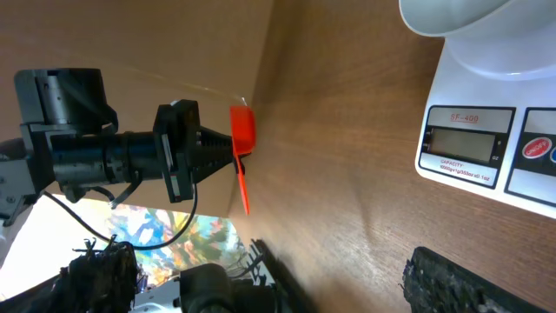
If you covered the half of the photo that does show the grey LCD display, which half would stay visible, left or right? left
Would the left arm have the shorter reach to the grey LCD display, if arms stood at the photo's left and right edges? no
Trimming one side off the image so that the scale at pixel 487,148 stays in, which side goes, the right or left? left
